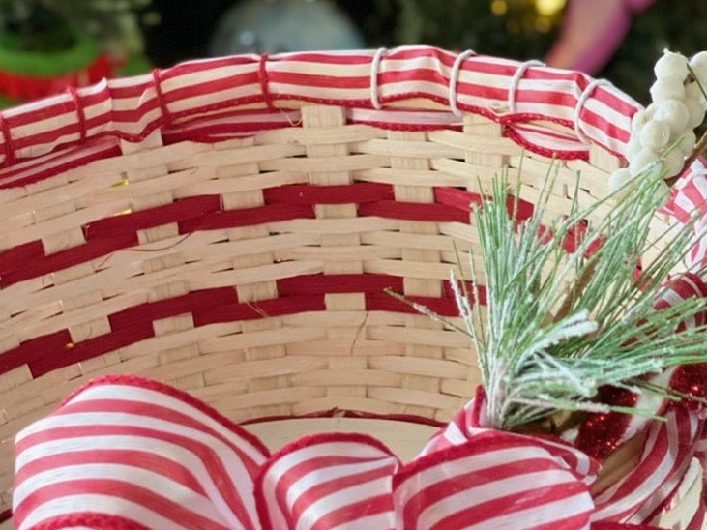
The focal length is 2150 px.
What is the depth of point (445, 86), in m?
1.140
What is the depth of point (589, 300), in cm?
74.0
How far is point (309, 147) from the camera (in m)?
1.221
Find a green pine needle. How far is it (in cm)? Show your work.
Location: (581, 305)
Edge pixels: (472, 341), (683, 268)
Size in pixels = sqrt((683 - 472)**2 + (341 - 268)**2) = 223 px
Actual size ~ 7.7 cm
Distance = focal length * actual size / size in pixels = 2150 * 7.7 / 223 = 74.2 cm
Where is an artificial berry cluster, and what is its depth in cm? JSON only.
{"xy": [671, 115], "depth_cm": 90.0}
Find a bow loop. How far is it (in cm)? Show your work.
Location: (135, 478)
Edge pixels: (16, 476), (252, 478)
Size in pixels = sqrt((252 - 16)**2 + (478 - 476)**2) = 236 px
Actual size ~ 7.9 cm
Distance = focal length * actual size / size in pixels = 2150 * 7.9 / 236 = 72.0 cm
